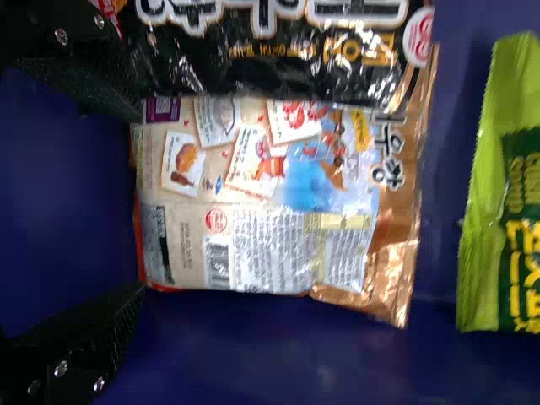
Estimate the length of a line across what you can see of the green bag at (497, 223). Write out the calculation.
True size: about 15.8 cm
Endpoints: (497, 40), (497, 330)
Size in the image = 330 - 40 = 290 px
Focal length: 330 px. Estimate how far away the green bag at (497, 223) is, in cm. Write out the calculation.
Distance = focal length * true size / size in the image = 330 * 15.8 / 290 = 18.0 cm
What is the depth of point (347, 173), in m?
0.195
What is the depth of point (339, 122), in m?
0.194
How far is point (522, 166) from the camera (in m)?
0.164
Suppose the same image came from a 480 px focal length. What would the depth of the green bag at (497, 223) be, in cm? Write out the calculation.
Distance = focal length * true size / size in the image = 480 * 15.8 / 290 = 26.2 cm
